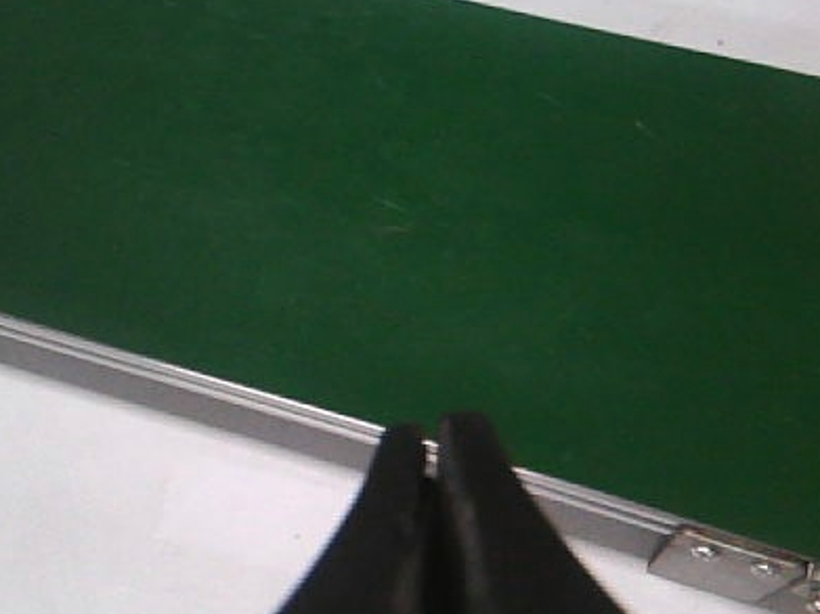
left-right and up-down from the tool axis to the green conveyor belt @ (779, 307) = Right: 10 centimeters, down: 5 centimeters
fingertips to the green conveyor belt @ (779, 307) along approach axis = 16 centimeters
